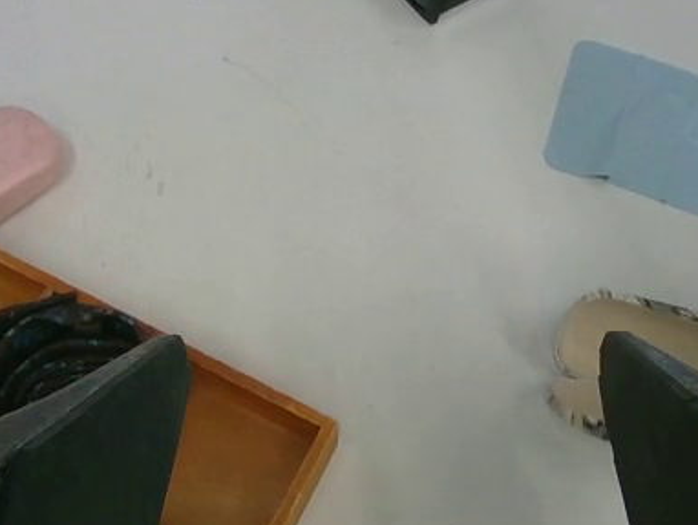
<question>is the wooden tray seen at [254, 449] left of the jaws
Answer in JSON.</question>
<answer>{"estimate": true}</answer>
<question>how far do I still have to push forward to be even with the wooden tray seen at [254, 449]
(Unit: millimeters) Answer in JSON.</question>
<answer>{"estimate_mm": 90}</answer>
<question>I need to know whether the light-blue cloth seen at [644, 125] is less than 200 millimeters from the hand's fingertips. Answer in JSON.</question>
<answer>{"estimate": false}</answer>
